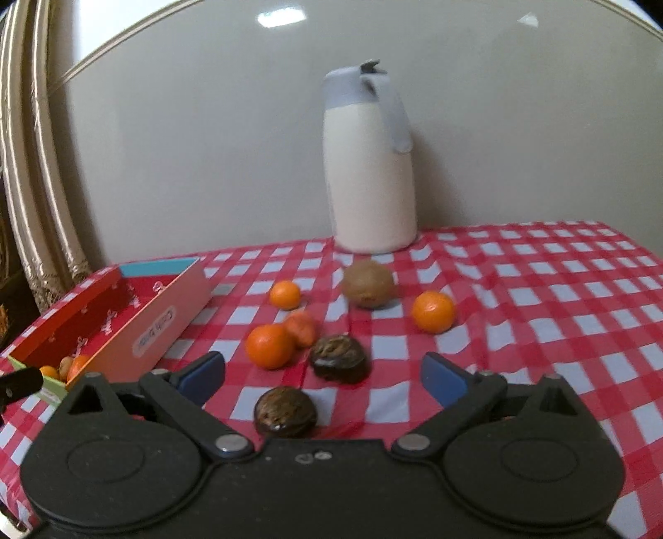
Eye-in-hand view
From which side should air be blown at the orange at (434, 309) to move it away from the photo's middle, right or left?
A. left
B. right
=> A
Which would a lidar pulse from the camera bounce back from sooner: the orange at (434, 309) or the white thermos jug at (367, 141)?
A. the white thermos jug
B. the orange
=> B
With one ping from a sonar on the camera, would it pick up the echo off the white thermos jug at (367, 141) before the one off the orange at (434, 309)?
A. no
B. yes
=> A
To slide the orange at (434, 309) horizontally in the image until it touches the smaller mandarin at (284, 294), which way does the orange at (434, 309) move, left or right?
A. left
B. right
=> A
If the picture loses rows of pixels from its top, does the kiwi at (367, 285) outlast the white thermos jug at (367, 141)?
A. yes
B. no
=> A
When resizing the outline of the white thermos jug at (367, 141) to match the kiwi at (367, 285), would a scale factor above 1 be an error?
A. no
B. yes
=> B
